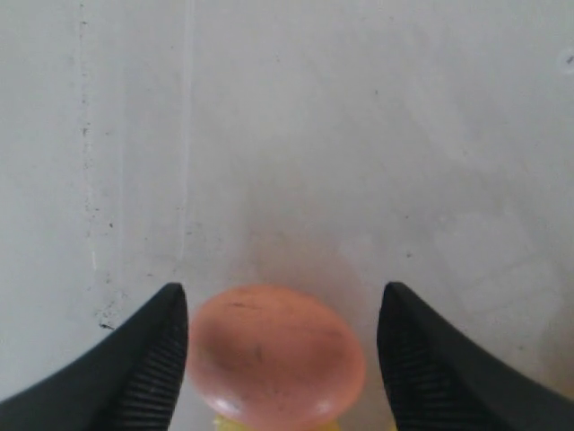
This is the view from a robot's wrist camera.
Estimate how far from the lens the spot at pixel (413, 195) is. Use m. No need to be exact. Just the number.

0.14

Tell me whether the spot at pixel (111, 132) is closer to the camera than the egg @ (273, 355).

No.

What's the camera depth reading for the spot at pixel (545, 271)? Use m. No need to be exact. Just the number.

0.14

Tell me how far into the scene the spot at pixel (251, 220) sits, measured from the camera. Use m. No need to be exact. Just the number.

0.15

